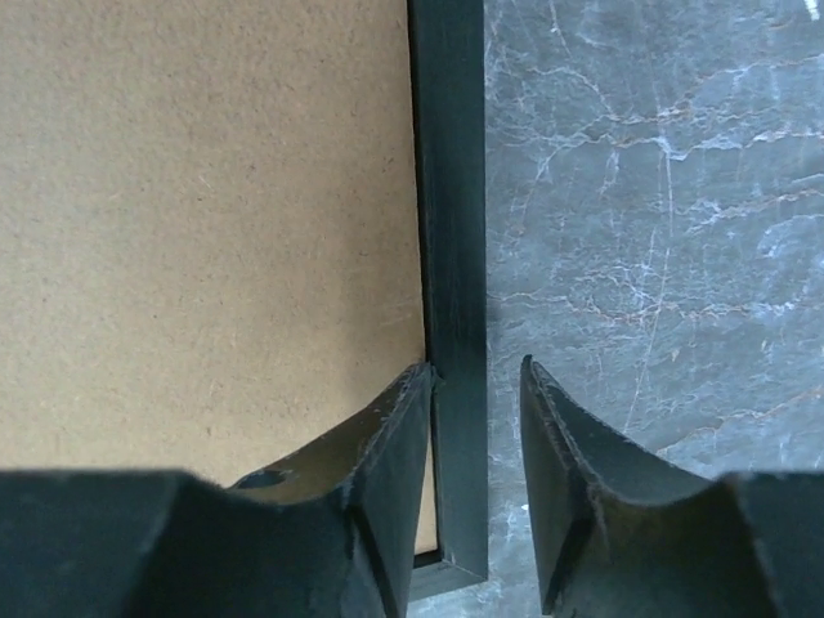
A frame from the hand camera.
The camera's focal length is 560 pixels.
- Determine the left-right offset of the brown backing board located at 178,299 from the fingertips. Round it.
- 7 centimetres to the left
